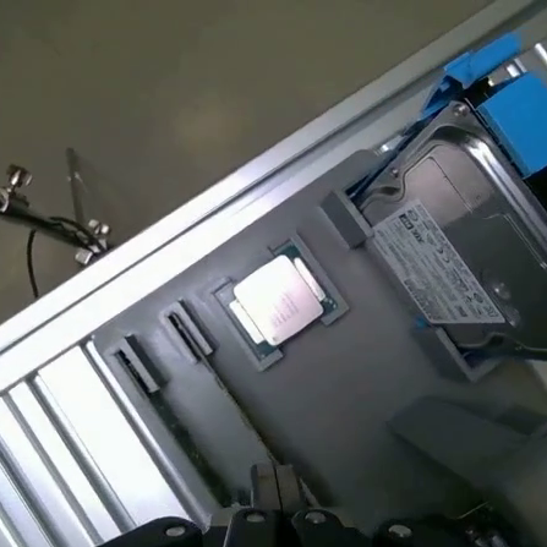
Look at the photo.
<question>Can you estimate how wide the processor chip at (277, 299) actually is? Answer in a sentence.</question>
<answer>From the image, the width of the processor chip at (277, 299) is estimated at 1.5 inches.</answer>
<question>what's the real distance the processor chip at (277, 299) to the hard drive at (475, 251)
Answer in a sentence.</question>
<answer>In the real scene, the processor chip at (277, 299) and the hard drive at (475, 251) are separated by 4.6 inches, point to point.</answer>
